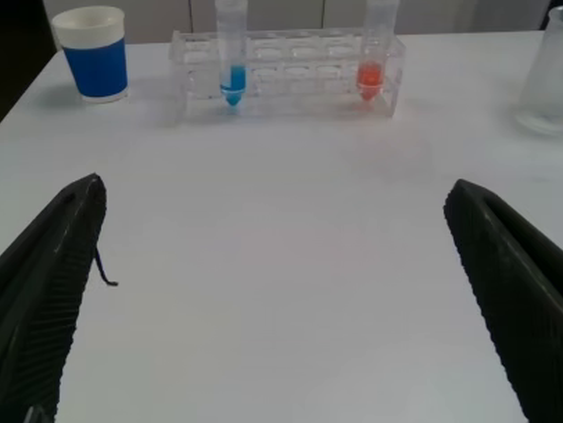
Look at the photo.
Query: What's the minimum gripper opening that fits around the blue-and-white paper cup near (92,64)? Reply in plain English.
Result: 2.5 inches or so.
